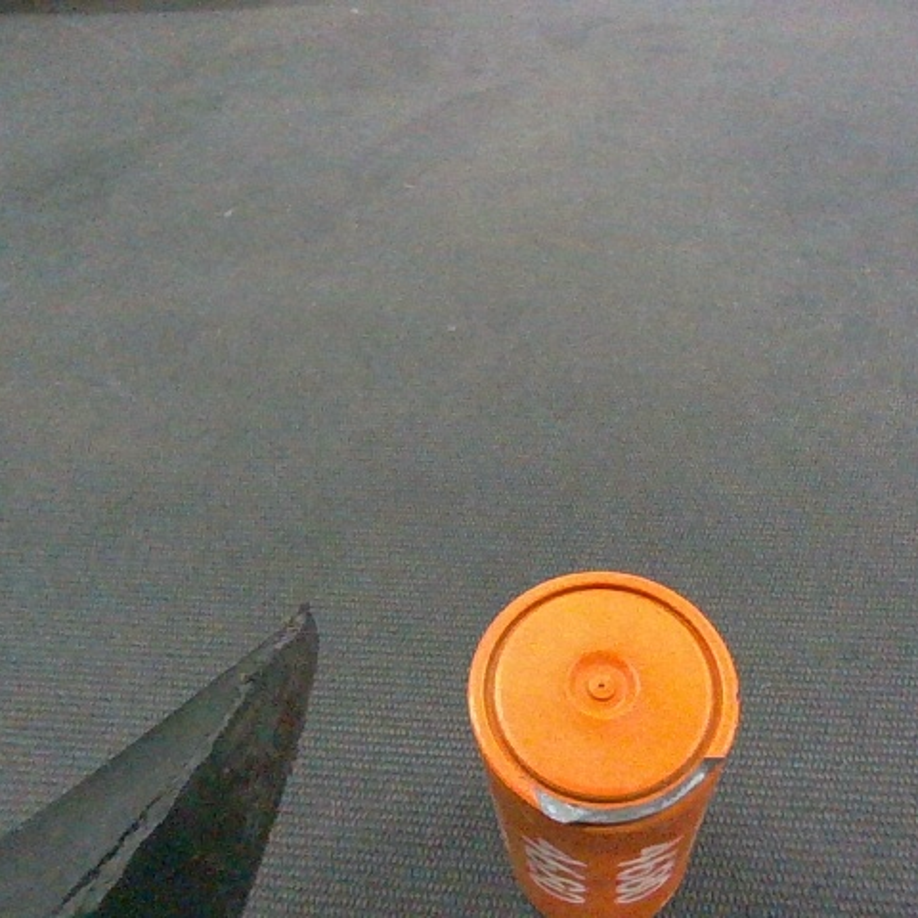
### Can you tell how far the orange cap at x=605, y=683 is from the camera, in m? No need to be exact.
0.12 m

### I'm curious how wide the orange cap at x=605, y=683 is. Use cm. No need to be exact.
4 cm

